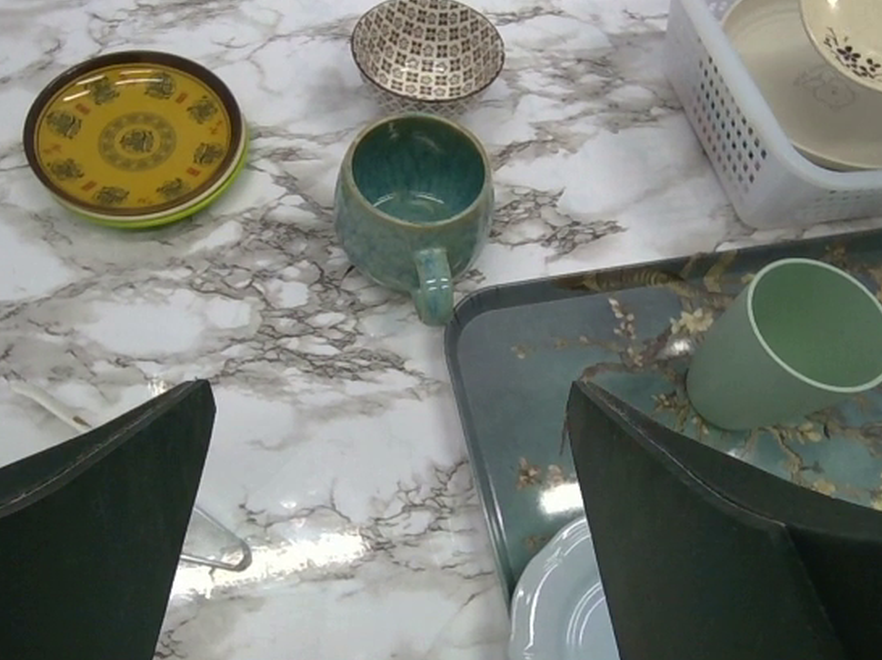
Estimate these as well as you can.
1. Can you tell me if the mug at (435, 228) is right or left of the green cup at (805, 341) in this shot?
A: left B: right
A
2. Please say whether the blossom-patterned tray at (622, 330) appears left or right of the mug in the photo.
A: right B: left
A
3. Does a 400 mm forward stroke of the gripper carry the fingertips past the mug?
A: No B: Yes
B
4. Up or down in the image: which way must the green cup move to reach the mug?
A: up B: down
A
